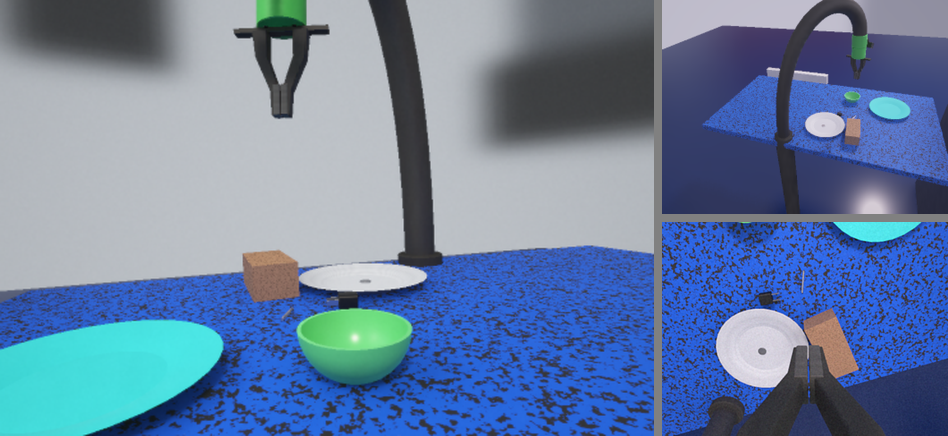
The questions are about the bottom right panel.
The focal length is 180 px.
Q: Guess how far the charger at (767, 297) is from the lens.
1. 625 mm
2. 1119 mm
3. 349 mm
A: 3.
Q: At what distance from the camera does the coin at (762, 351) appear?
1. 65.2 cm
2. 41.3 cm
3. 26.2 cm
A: 2.
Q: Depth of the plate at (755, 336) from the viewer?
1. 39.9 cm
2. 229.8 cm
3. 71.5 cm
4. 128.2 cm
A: 1.
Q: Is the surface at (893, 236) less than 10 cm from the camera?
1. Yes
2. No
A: 2.
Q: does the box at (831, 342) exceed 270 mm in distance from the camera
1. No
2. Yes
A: 2.
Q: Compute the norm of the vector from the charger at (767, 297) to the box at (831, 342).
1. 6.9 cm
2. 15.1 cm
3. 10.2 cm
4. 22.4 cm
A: 2.
